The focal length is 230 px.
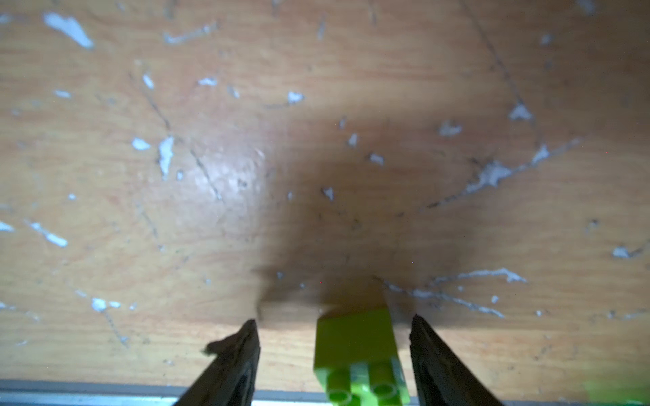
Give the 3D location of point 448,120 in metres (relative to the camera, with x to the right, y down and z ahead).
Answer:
(0.033, -0.021, 0.063)

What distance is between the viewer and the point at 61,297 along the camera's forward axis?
95mm

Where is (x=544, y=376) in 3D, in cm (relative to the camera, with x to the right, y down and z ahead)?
(10.8, 8.2, 11.3)

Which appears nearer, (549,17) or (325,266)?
(549,17)

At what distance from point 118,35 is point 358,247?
0.281 feet

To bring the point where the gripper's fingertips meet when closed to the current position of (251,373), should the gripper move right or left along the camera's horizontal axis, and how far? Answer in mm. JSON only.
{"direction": "left", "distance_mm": 33}

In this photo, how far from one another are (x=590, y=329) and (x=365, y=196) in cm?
11.7

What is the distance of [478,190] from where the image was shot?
71 millimetres

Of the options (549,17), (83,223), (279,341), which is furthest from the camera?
(279,341)

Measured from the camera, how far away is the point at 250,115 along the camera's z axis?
63 millimetres

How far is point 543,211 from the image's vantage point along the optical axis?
7.4cm

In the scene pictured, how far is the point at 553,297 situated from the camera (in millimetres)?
90

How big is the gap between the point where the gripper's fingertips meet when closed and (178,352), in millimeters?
77

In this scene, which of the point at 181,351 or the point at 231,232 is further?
the point at 181,351

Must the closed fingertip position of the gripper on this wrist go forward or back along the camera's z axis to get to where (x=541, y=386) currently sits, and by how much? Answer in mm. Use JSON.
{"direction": "forward", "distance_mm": 22}

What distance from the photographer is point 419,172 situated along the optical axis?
0.069 meters

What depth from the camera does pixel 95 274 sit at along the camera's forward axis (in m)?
0.089

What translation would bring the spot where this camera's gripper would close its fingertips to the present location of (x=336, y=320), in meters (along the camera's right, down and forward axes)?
(0.002, -0.004, 0.000)

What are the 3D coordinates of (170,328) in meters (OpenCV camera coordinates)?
(-0.071, 0.053, 0.102)

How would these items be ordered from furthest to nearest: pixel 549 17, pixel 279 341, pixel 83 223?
pixel 279 341, pixel 83 223, pixel 549 17

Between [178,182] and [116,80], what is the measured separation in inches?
1.11

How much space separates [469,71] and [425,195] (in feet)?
0.107

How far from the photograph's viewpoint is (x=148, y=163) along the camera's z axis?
0.069 metres

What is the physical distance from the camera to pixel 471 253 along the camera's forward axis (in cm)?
8.1

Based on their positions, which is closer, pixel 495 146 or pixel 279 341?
pixel 495 146

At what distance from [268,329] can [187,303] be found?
36mm

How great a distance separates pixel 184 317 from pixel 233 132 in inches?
3.24
